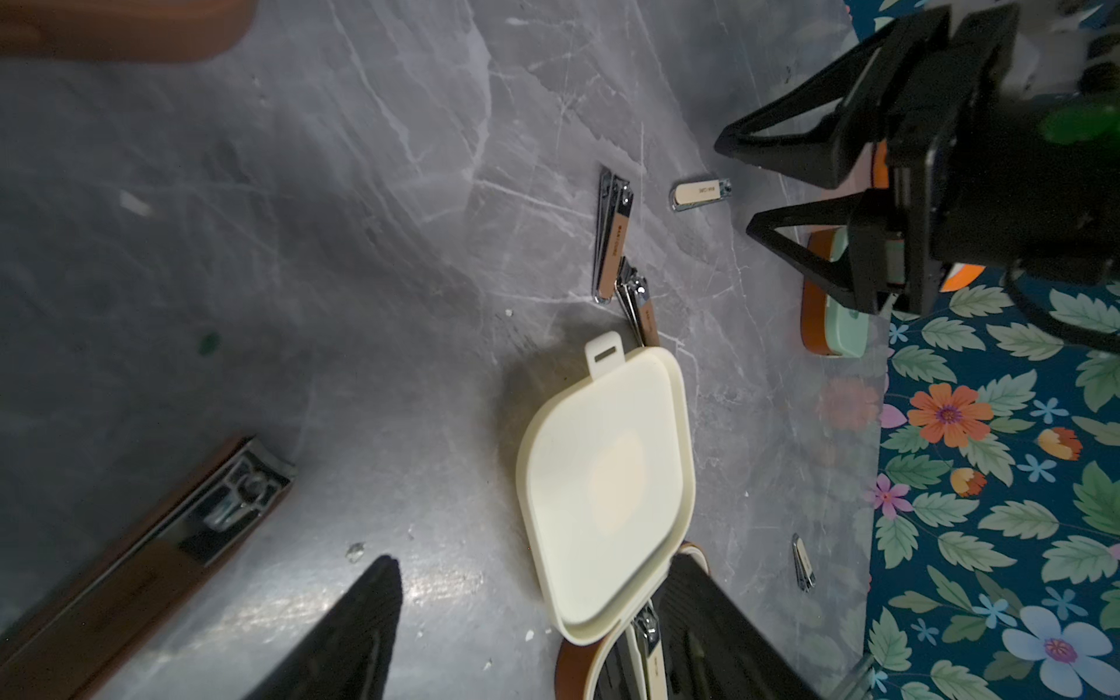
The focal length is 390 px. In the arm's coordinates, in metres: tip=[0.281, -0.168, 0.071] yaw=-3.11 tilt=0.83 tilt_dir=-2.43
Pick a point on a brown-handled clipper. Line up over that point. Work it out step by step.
Brown-handled clipper: at (152, 545)
Going straight down, the gripper lands at: (436, 505)
Error right in the picture ≈ -0.072 m
Error up in the picture ≈ 0.011 m (measured in the arm's xy plane; from this camera angle, the point appears below the landing spot)
Picture right, in the arm's axes = (cos(yaw), sin(yaw)) = (cos(-3.11), sin(-3.11)) = (-1.000, -0.032)
Picture up, in the arm's axes = (-sin(yaw), cos(yaw)) = (0.032, -1.000)
Move = error right * picture right + error up * picture up = -0.072 * (-1.000, -0.032) + 0.011 * (0.032, -1.000) = (0.072, -0.009) m
New position = tip + move = (0.281, -0.168) + (0.072, -0.009) = (0.353, -0.177) m
Length of the move = sqrt(0.072^2 + (-0.009)^2) = 0.073 m
Lined up already (within 0.02 m)? 0.073 >= 0.02, so no
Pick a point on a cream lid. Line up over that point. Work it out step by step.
Cream lid: at (606, 479)
Going straight down, the gripper lands at: (436, 505)
Error right in the picture ≈ 0.085 m
Error up in the picture ≈ -0.006 m (measured in the arm's xy plane; from this camera angle, the point appears above the landing spot)
Picture right, in the arm's axes = (cos(yaw), sin(yaw)) = (cos(-3.11), sin(-3.11)) = (-1.000, -0.032)
Picture up, in the arm's axes = (-sin(yaw), cos(yaw)) = (0.032, -1.000)
Move = error right * picture right + error up * picture up = 0.085 * (-1.000, -0.032) + (-0.006) * (0.032, -1.000) = (-0.085, 0.003) m
New position = tip + move = (0.281, -0.168) + (-0.085, 0.003) = (0.196, -0.165) m
Length of the move = sqrt((-0.085)^2 + 0.003^2) = 0.085 m
Lined up already (within 0.02 m)? 0.085 >= 0.02, so no
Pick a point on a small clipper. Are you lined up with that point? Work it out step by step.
Small clipper: at (804, 563)
Going straight down, the gripper lands at: (436, 505)
Error right in the picture ≈ 0.376 m
Error up in the picture ≈ -0.139 m
Picture right, in the arm's axes = (cos(yaw), sin(yaw)) = (cos(-3.11), sin(-3.11)) = (-1.000, -0.032)
Picture up, in the arm's axes = (-sin(yaw), cos(yaw)) = (0.032, -1.000)
Move = error right * picture right + error up * picture up = 0.376 * (-1.000, -0.032) + (-0.139) * (0.032, -1.000) = (-0.380, 0.127) m
New position = tip + move = (0.281, -0.168) + (-0.380, 0.127) = (-0.099, -0.041) m
Length of the move = sqrt((-0.380)^2 + 0.127^2) = 0.401 m
Lined up (within 0.02 m)? 0.401 >= 0.02, so no
